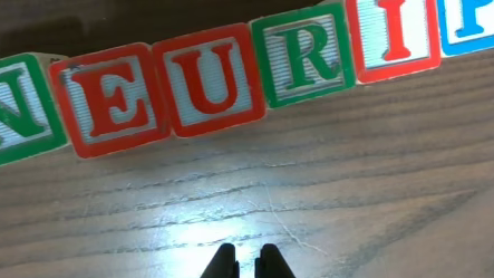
Estimate the green-faced block at x=300, y=37's real width, not how big it looks in the image. (Unit: cm) Format: JSON
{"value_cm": 2.9}
